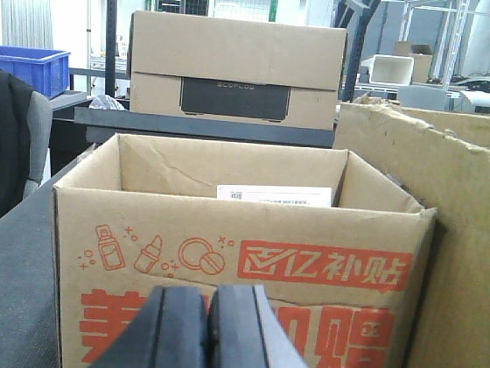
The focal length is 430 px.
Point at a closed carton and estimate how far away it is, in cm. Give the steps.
Location: (236, 74)
Endpoints: (127, 60), (340, 80)
Span in pixels = √((340 - 127)² + (80 - 60)²) = 214 px
Real span ≈ 45.0 cm
Depth = focal length · real span / span in pixels = 430 · 45.0 / 214 = 90.4 cm
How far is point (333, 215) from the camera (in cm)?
22.1
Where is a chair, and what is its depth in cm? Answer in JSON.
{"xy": [38, 138], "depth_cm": 117.2}
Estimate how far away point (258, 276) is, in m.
0.238
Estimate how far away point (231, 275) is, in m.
0.239
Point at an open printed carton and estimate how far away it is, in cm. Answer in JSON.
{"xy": [236, 272], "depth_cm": 23.8}
